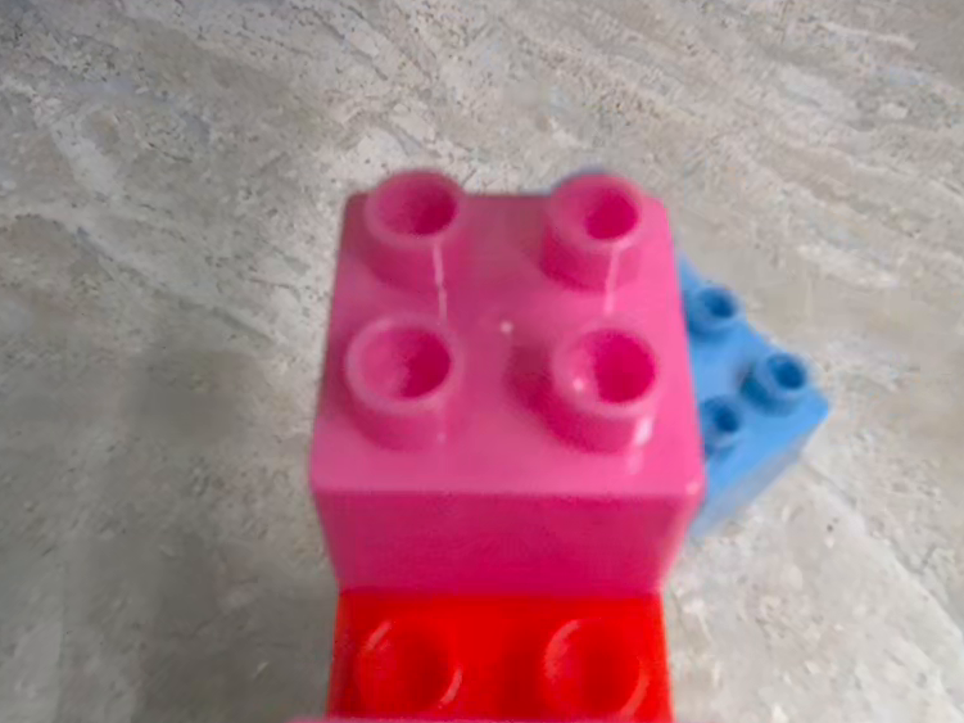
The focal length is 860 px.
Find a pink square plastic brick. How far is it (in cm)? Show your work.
Position in the image: (503, 432)
Endpoints: (506, 592), (509, 196)
Size in pixels = √((509 - 506)² + (592 - 196)²) = 396 px
True size ≈ 3.5 cm
Depth = focal length × true size / size in pixels = 860 × 3.5 / 396 = 7.6 cm
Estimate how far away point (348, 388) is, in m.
0.068
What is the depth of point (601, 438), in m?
0.069
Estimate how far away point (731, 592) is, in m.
0.144
